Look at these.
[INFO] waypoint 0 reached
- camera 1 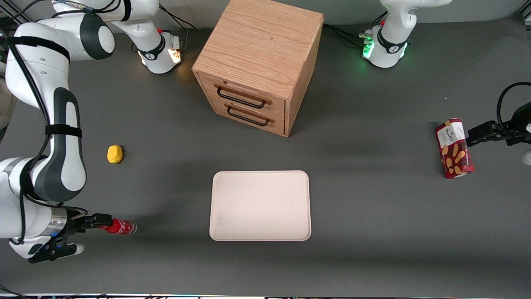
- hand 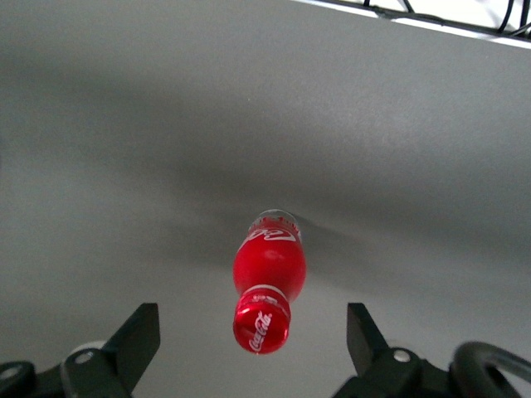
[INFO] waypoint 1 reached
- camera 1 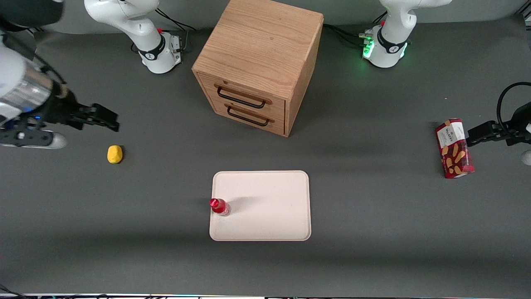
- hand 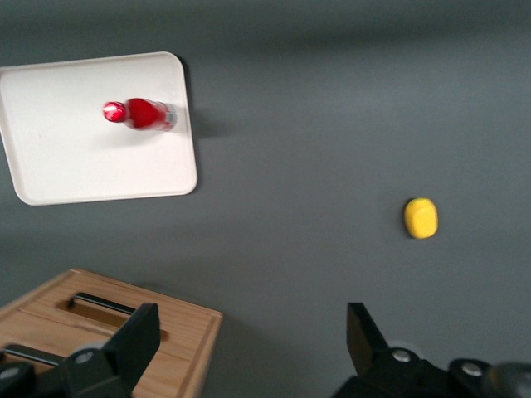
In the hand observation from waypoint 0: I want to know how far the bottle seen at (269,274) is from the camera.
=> 8 in.
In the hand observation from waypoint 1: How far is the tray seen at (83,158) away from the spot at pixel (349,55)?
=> 22 in.
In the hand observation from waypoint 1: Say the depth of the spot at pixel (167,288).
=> 27 in.
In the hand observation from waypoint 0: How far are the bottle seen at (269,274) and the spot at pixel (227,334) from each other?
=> 7 in.
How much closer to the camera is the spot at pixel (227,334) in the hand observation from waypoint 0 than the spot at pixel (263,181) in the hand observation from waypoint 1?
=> 11 in.
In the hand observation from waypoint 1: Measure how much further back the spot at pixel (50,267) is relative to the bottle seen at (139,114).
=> 8 in.
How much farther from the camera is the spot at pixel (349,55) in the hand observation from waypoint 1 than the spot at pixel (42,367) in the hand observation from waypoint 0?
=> 8 in.
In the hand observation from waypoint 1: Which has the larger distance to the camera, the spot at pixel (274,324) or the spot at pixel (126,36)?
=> The spot at pixel (274,324).
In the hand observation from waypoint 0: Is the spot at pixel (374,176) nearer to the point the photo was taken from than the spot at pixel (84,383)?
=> No.
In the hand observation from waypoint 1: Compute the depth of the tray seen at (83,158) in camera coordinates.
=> 25 in.
